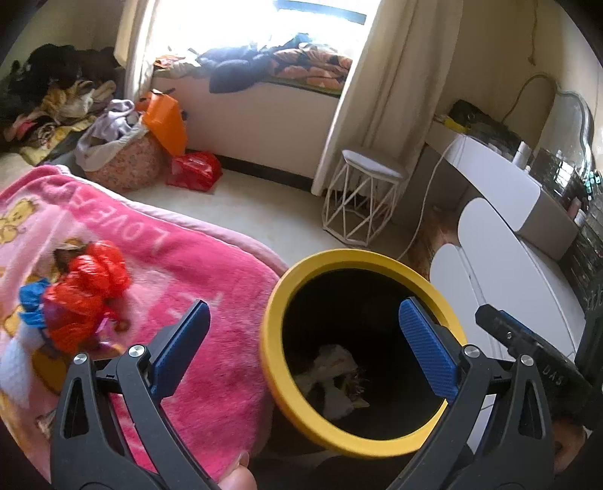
Does the camera see the point at (466, 185) at a greater distance than the pink blanket at (196, 287)? (yes/no)
Answer: Yes.
Check the photo: how much farther is the clothes-filled basket at (124, 162) than the point at (328, 396)? Answer in a sentence.
Answer: The depth gap between the point at (328, 396) and the farther clothes-filled basket at (124, 162) is 62.4 centimetres.
For this image, determine the depth of the white plastic bag at (332, 366). Answer in a sentence.
Answer: The picture puts the white plastic bag at (332, 366) at a depth of 37.0 centimetres.
Please estimate how far the pink blanket at (196, 287) lies from the clothes-filled basket at (124, 162). Answer in a sentence.
Answer: A string stretched from the pink blanket at (196, 287) to the clothes-filled basket at (124, 162) would measure 124.0 centimetres.
Measure how far the point at (482, 138) and the white plastic bag at (332, 366) are from each other. Answer in a sentence.
Answer: Between the point at (482, 138) and the white plastic bag at (332, 366), the distance is 120.3 centimetres.
Please identify which of the point at (196, 197) and the point at (482, 138) is nearest the camera. Answer in a sentence.
Answer: For the point at (196, 197) versus the point at (482, 138), closer to the camera is the point at (482, 138).
